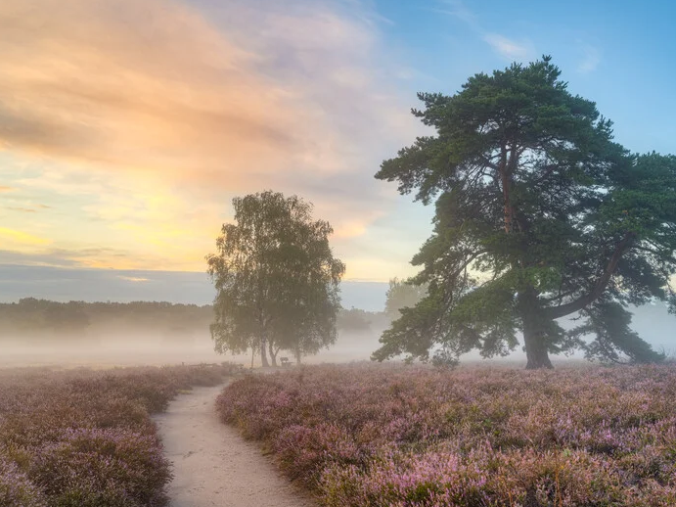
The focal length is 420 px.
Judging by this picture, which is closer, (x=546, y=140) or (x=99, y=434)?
(x=99, y=434)

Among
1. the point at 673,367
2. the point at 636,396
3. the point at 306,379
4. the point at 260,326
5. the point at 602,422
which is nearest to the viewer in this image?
the point at 602,422

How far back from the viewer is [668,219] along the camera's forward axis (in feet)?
59.0

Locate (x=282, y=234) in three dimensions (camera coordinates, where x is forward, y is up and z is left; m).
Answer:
(42.05, 1.91, 5.31)

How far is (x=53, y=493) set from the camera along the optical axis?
7085 mm

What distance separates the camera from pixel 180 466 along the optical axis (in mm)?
10547

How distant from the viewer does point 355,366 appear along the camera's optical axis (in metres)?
27.7

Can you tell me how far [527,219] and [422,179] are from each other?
597cm

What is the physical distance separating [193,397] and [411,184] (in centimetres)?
1592

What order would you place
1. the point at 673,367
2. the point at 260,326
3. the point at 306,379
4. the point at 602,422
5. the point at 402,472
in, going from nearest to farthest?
the point at 402,472 → the point at 602,422 → the point at 673,367 → the point at 306,379 → the point at 260,326

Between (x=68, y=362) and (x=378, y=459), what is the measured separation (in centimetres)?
6264

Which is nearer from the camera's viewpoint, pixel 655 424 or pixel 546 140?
pixel 655 424

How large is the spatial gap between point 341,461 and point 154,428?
22.9 ft

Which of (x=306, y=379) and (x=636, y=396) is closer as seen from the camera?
(x=636, y=396)

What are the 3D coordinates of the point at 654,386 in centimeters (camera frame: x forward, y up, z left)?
(1019, -334, -803)

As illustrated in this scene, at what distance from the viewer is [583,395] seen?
379 inches

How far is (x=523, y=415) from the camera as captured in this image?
843cm

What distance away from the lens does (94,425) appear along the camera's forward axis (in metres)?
10.9

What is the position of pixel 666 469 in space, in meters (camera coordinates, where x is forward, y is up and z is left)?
(5.26, -2.81, -4.30)

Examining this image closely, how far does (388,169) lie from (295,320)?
78.3 feet

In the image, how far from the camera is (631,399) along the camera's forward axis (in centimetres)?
860

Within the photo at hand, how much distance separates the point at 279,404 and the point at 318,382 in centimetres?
388

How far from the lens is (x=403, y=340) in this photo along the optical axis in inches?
830
